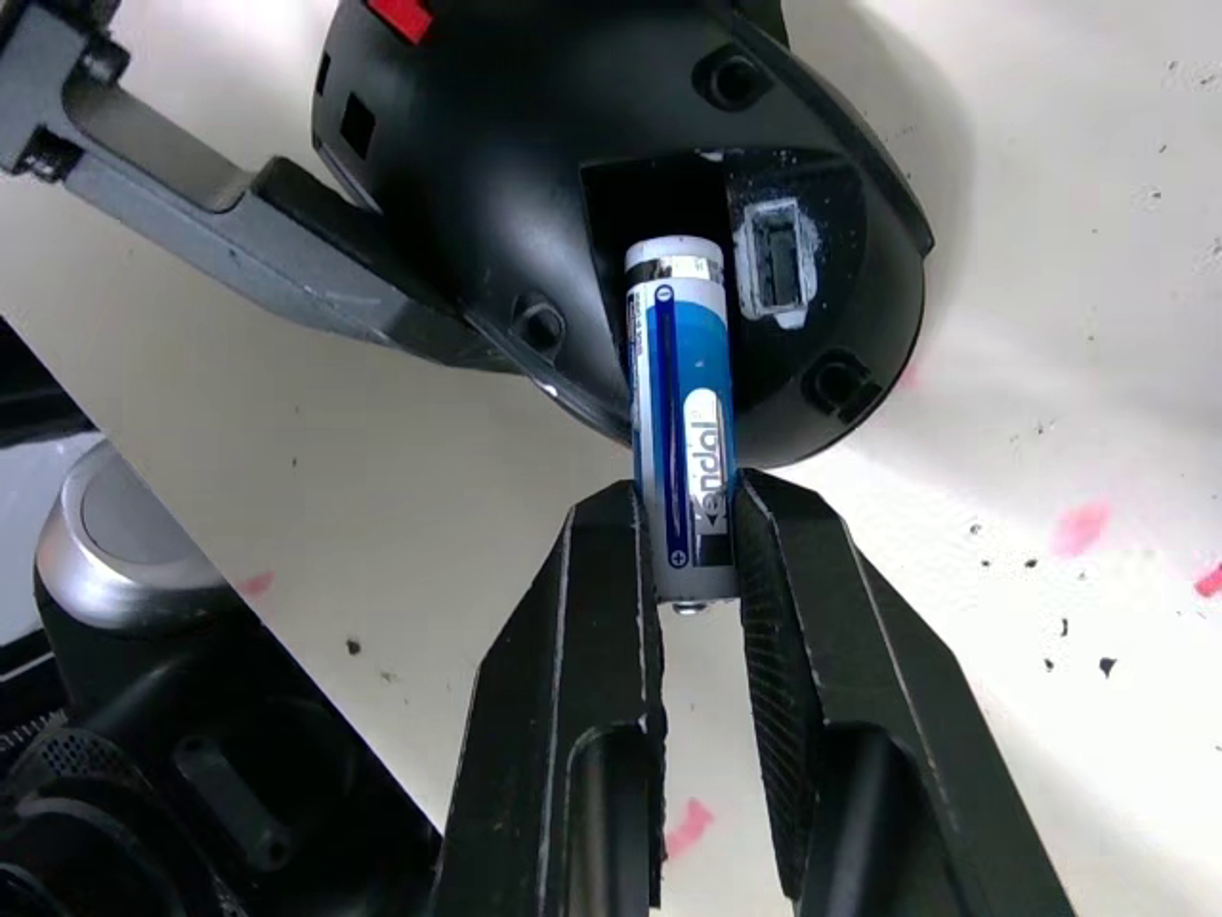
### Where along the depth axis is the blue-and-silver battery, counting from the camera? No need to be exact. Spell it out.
Ninety-four millimetres.

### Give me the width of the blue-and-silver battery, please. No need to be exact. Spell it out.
Twelve millimetres.

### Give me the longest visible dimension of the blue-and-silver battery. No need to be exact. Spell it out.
Forty-six millimetres.

